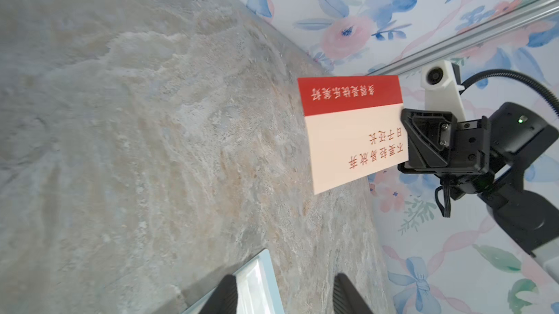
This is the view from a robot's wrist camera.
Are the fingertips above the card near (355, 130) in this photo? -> No.
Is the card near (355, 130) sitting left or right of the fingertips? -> I'm going with right.
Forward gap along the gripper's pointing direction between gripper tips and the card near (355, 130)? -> 5.6 inches.
